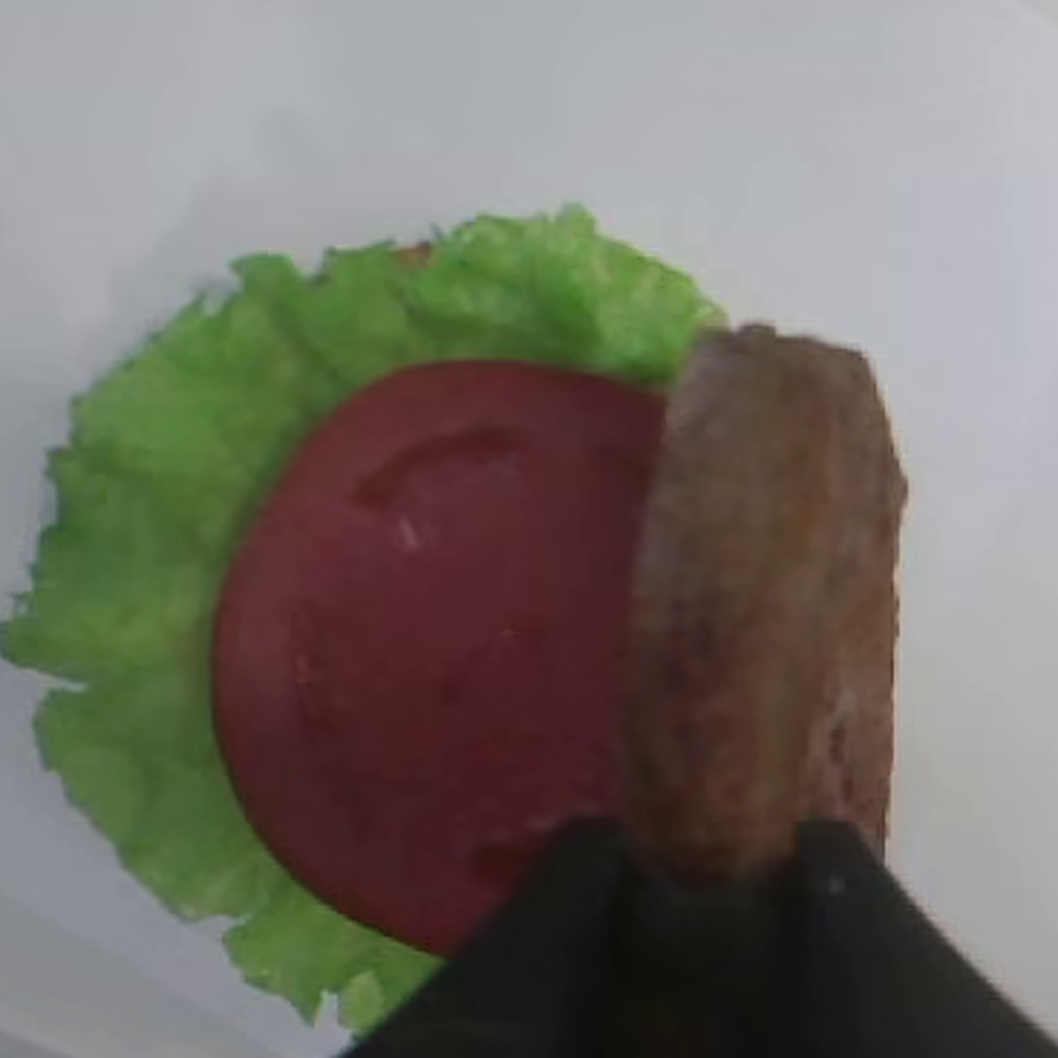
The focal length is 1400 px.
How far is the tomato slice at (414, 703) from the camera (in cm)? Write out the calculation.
Actual size: about 7.9 cm
Edges: (386, 929), (459, 360)
Apparent size = sqrt((459 - 386)^2 + (929 - 360)^2) = 574 px
Depth = focal length * actual size / apparent size = 1400 * 7.9 / 574 = 19.3 cm
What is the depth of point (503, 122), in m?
0.210
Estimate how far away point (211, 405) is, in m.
0.191
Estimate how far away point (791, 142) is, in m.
0.210
